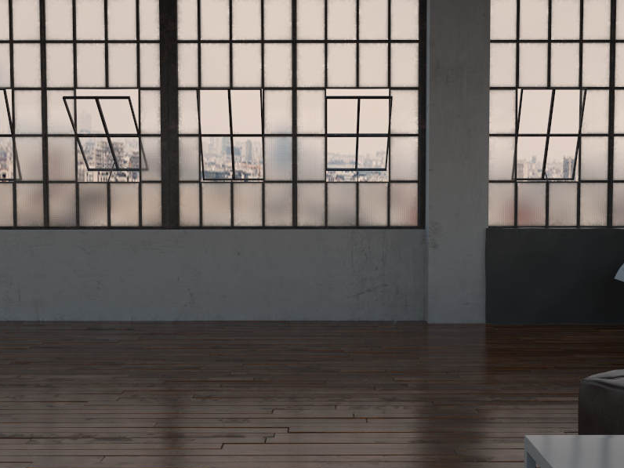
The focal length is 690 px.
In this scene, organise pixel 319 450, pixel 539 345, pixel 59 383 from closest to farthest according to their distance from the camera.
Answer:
pixel 319 450 < pixel 59 383 < pixel 539 345

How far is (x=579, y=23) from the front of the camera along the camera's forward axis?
21.9ft

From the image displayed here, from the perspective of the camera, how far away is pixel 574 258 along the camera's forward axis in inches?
255

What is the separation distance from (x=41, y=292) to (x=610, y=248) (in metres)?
5.45

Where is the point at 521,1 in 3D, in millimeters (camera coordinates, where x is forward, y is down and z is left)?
(6666, -2236, -2022)

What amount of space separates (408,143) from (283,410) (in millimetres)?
3651

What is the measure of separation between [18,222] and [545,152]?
205 inches

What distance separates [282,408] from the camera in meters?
3.82

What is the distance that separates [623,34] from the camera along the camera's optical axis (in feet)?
21.8

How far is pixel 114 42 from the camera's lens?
6.77 meters

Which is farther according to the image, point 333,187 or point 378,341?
point 333,187

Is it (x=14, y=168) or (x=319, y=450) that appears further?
(x=14, y=168)

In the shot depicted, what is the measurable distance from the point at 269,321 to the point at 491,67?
327 centimetres

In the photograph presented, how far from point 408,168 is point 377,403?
10.9ft

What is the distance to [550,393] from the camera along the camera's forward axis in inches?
161

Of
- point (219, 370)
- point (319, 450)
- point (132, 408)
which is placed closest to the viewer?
point (319, 450)

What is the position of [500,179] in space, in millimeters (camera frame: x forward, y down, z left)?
(6741, -528, -1840)

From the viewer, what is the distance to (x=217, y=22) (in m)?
6.74

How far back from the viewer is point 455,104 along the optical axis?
21.2 ft

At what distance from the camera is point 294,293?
6754 millimetres

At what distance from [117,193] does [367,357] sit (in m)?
3.17

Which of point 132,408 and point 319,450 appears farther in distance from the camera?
point 132,408

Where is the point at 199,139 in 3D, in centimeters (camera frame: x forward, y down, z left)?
(678, -91, 109)
